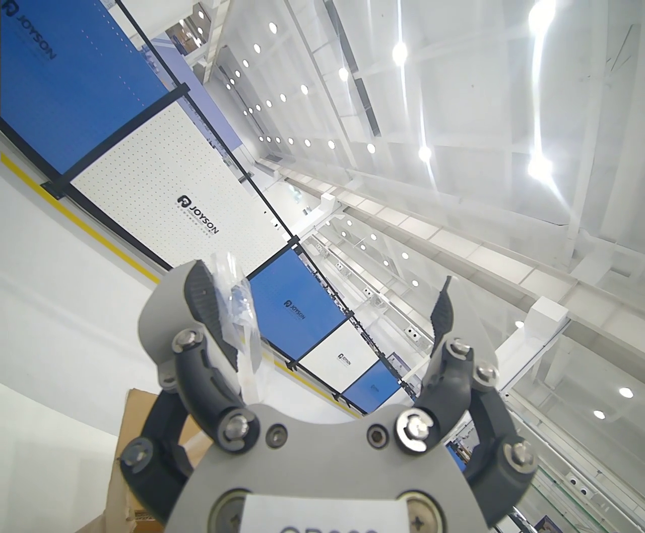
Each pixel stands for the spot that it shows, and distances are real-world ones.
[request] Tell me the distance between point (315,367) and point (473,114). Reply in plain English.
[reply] About 7.80 metres, straight-line.
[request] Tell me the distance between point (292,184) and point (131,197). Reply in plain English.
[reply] About 14.23 metres, straight-line.
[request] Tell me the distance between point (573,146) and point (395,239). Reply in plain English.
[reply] About 7.18 metres, straight-line.
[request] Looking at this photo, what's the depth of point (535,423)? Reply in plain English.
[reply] Its depth is about 8.83 metres.
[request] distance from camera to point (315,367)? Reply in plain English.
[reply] Its depth is about 3.46 metres.
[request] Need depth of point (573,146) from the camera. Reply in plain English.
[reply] The depth is 5.13 metres.
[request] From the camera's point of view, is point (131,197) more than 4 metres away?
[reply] no
